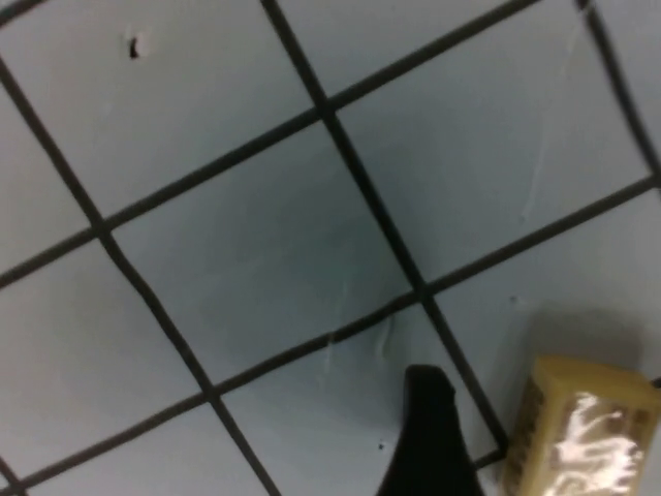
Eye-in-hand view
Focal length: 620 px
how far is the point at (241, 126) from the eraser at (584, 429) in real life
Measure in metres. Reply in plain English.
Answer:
It's about 0.09m.
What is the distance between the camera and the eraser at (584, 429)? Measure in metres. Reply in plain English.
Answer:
It's roughly 0.12m from the lens.
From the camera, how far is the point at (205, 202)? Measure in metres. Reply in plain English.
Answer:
The depth is 0.13m.
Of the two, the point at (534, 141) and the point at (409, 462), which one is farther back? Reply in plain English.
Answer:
The point at (534, 141) lies farther out.
